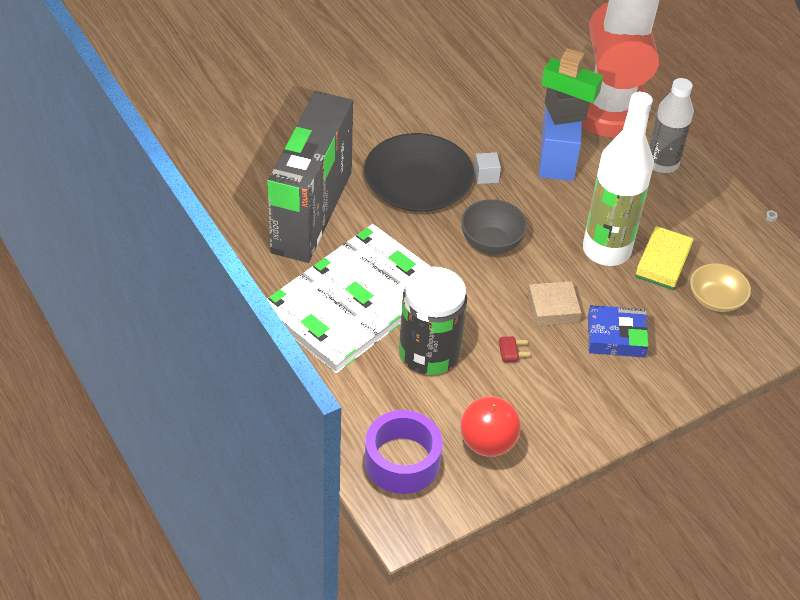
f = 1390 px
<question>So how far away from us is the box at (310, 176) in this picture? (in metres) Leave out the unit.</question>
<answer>2.00</answer>
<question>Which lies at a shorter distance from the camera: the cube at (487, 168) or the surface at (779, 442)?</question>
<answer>cube at (487, 168)</answer>
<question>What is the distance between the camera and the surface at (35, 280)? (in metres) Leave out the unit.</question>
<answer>2.80</answer>
